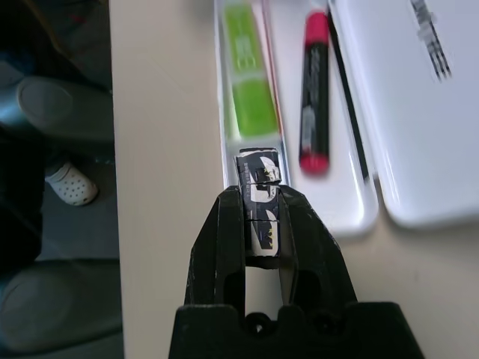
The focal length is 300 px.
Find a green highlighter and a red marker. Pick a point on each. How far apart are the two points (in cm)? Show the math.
Green highlighter: pixel (255, 110), depth ~ 19.2 cm
Red marker: pixel (315, 102), depth ~ 18.7 cm
Gap in the image plane ~ 3.8 cm
Depth gap = 19.2 - 18.7 = 0.5 cm
Distance = sqrt(gap in the image plane**2 + depth gap**2) = sqrt(3.8**2 + 0.5**2) = 3.8 cm
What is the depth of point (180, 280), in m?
0.17
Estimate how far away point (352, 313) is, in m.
0.06
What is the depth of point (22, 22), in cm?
64.5
